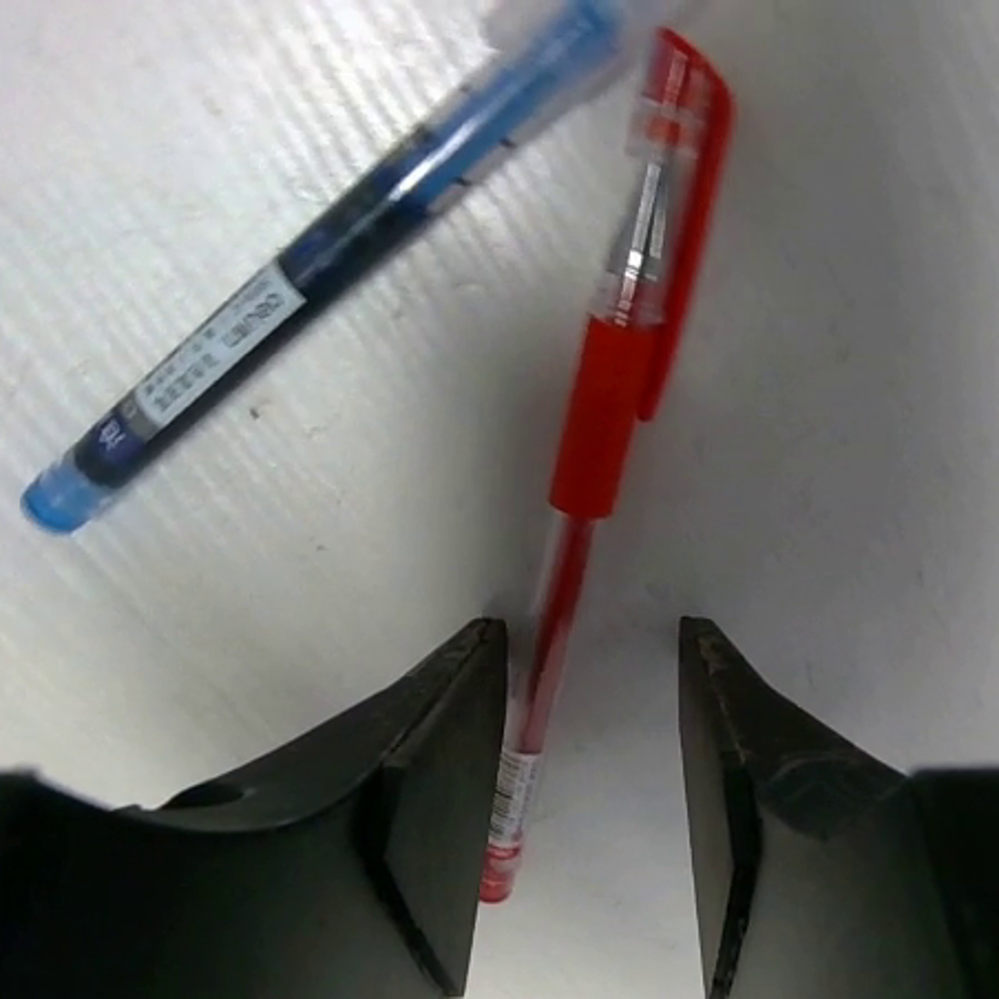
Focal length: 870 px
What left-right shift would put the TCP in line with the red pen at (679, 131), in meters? Should be 0.013 m right.
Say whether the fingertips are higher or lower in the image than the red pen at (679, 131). The fingertips are lower in the image.
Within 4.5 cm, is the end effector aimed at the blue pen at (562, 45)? Nope
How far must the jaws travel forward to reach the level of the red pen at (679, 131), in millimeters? The red pen at (679, 131) is 35 mm ahead.
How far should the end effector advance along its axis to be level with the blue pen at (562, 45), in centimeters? Roughly 3.8 cm ahead of the tips.
